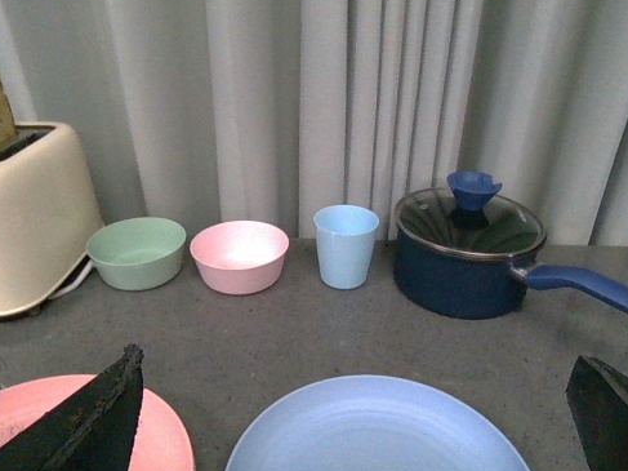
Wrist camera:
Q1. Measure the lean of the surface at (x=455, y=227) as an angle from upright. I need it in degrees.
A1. 87°

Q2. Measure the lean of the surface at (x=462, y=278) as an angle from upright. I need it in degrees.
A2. 4°

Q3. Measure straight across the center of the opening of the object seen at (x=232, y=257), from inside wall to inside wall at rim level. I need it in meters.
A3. 0.11 metres

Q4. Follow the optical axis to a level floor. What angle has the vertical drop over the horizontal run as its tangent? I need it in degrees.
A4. 29°

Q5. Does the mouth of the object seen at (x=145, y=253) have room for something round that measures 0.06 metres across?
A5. yes

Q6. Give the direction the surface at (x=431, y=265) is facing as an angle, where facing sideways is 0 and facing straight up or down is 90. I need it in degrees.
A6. 6°

